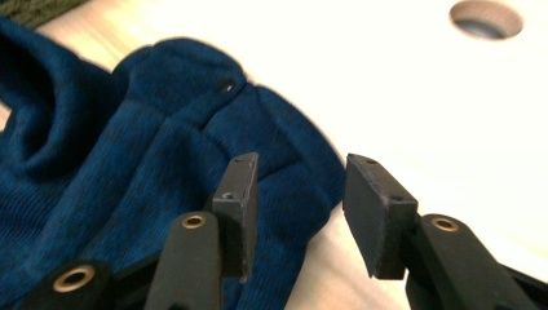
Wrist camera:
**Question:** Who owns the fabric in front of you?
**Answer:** I can't tell who owns the fabric from this photo.

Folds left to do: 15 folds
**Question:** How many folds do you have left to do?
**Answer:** I have 15 folds left to do.

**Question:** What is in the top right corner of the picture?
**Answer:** It is a round hole in the pale surface.

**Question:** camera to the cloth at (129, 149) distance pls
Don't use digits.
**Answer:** one hundred forty-two millimetres

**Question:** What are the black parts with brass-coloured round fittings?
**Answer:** They are the fingers of my gripper.

